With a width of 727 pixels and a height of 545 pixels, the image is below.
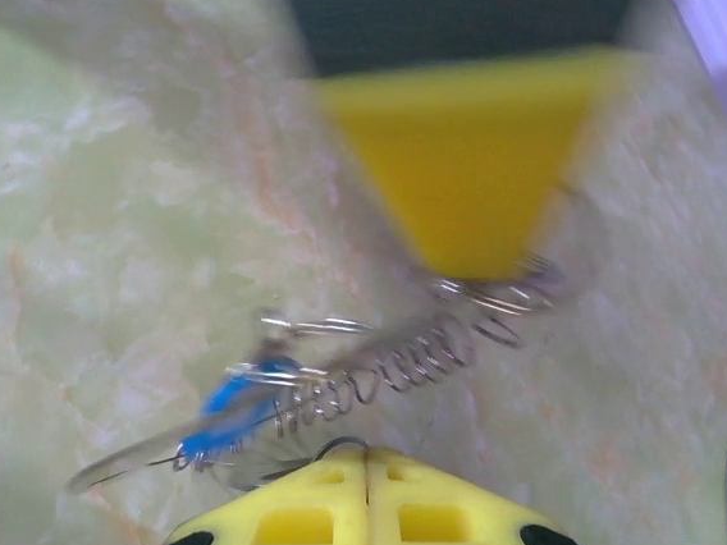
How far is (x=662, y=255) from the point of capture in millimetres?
429

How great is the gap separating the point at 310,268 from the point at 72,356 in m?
0.127

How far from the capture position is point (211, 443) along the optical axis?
0.761 feet

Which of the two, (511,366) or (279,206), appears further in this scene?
(511,366)

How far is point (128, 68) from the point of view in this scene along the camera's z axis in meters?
0.287

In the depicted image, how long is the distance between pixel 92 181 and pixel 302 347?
0.139 meters

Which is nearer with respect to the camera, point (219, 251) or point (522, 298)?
point (219, 251)

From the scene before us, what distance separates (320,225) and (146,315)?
0.365 ft

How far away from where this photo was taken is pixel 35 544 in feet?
0.631

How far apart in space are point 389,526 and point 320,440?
0.648ft

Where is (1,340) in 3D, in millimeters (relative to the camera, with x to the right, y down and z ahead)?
(-158, 30, 213)

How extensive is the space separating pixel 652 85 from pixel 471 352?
0.415 m

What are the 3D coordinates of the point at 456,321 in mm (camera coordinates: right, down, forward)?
(58, 31, 315)

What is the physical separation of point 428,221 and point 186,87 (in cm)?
27.5

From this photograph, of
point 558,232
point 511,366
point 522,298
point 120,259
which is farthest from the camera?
point 558,232

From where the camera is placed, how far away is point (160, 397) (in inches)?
9.06

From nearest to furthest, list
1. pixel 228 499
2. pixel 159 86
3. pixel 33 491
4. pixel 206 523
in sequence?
pixel 206 523, pixel 33 491, pixel 228 499, pixel 159 86

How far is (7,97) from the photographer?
9.94 inches

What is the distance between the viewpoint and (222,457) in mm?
232

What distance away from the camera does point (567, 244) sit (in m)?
0.384

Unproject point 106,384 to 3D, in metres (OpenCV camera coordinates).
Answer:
(-0.117, 0.051, 0.223)

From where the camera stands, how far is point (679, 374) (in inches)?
15.05

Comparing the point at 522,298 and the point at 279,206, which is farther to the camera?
the point at 522,298
